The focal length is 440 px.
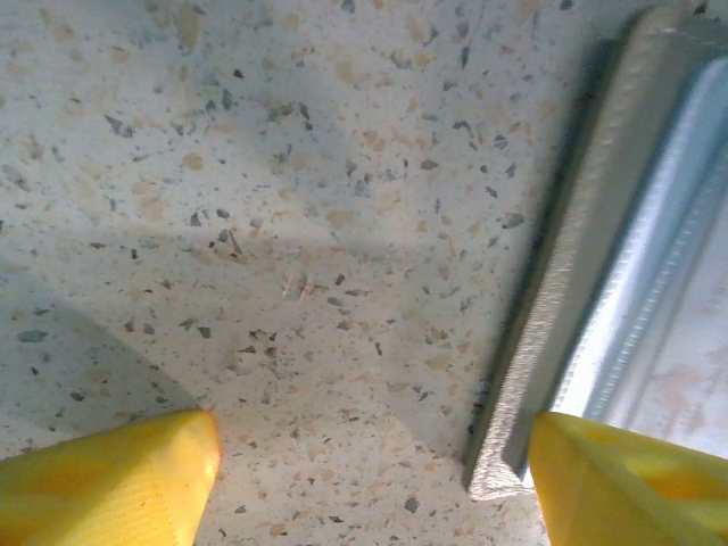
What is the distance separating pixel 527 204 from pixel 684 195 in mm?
28

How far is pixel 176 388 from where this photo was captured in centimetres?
8.6

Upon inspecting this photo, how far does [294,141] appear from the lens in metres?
0.07

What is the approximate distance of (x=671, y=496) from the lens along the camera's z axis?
2.79 inches

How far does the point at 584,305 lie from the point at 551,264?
0.01 m

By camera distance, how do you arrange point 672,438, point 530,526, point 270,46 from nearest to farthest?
point 270,46 → point 672,438 → point 530,526

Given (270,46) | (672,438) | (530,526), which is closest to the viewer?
(270,46)

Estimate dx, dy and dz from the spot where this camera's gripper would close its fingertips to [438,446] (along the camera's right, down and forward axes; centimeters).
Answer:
(1.6, 0.6, 1.0)

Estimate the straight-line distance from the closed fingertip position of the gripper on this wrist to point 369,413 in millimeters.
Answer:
5

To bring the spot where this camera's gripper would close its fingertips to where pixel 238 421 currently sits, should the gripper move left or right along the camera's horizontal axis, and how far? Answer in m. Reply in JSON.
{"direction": "left", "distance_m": 0.027}

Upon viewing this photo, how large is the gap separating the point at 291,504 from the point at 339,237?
6.5 centimetres

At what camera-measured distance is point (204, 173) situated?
0.240ft

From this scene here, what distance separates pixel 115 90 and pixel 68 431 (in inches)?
2.55

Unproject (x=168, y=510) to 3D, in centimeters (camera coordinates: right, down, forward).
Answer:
(-3.3, 4.1, 7.5)

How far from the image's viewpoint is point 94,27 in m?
0.06

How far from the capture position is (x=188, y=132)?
0.232 ft

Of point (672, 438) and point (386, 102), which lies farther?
point (672, 438)

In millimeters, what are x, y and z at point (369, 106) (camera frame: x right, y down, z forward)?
(1, -28, 74)

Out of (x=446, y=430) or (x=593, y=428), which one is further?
(x=446, y=430)

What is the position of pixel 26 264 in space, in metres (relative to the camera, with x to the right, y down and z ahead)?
(-0.057, -0.001, 0.073)

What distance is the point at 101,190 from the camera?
0.234 ft

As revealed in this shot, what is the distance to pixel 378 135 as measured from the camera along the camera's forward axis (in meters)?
0.08

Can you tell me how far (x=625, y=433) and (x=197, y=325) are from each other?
3.13 inches

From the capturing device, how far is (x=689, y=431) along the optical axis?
0.10m

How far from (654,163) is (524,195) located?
23mm

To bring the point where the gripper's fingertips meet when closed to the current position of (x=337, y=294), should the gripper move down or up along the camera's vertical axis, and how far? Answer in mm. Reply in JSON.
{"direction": "up", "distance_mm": 30}
